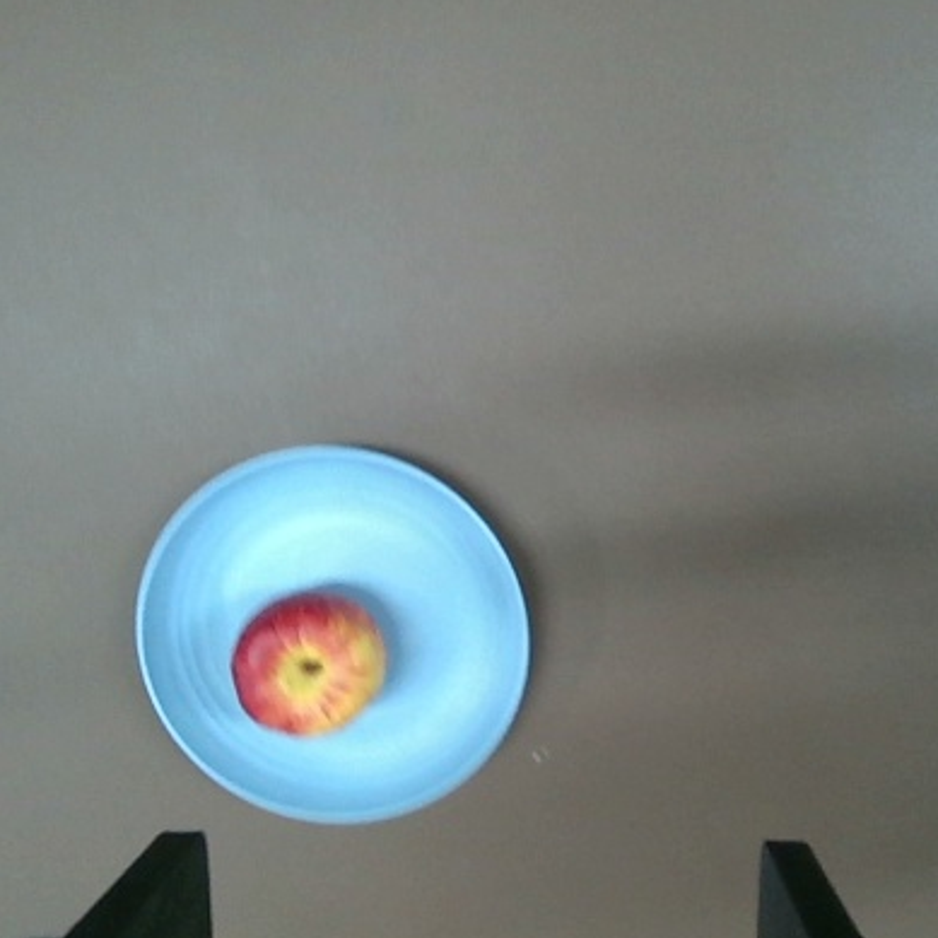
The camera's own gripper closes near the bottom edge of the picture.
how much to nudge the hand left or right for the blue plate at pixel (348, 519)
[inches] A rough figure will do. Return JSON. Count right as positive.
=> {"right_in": -4}
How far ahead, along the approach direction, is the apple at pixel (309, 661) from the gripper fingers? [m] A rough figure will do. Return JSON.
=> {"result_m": 0.27}
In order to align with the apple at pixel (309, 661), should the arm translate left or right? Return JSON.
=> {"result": "left"}
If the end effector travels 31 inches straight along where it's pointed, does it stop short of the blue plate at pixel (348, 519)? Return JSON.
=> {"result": false}
